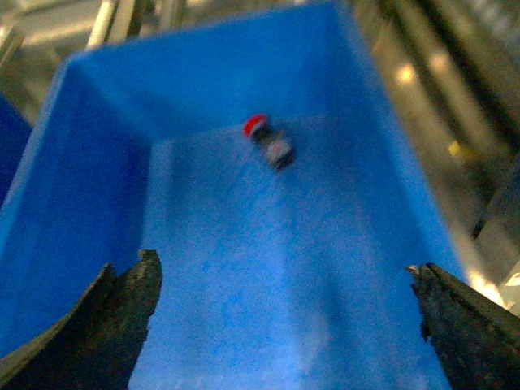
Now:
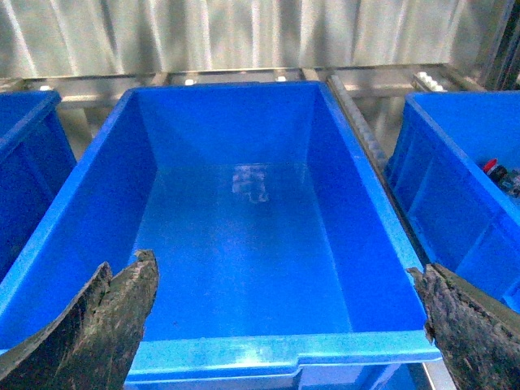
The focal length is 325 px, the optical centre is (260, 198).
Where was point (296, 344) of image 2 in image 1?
out of view
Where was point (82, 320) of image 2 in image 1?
on the gripper
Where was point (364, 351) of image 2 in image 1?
out of view
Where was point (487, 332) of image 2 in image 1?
on the gripper
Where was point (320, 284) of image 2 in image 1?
hidden
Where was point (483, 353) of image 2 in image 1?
on the gripper
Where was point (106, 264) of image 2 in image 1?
on the gripper
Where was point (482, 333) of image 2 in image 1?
on the gripper
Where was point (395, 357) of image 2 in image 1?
out of view
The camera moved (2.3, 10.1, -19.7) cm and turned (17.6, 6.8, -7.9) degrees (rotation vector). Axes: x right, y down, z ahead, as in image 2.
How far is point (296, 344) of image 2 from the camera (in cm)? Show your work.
In image 1: out of view, so can't triangulate
Estimated depth ≈ 22.4 cm
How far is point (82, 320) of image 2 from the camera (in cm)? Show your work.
In image 1: it moves with the camera, so can't triangulate
Estimated depth ≈ 7.1 cm
